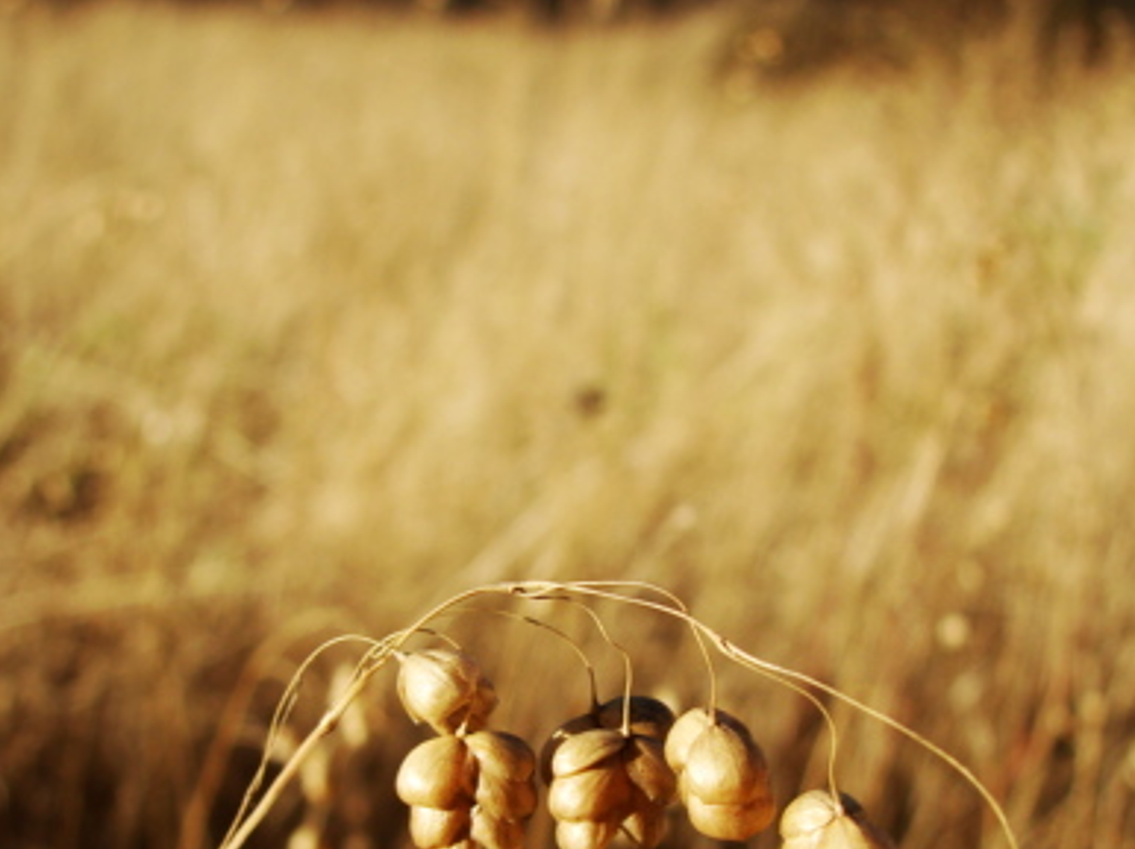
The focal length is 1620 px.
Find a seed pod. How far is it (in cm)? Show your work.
Location: (721, 774)
Opposite edges: (692, 709), (748, 838)
Span in the image = √((748 − 692)² + (838 − 709)²) = 141 px
Physical span ≈ 1.3 cm
Distance = focal length × physical span / span in the image = 1620 × 1.3 / 141 = 14.9 cm
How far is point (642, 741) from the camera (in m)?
0.15
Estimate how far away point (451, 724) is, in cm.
15.2
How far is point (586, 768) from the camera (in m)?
0.15
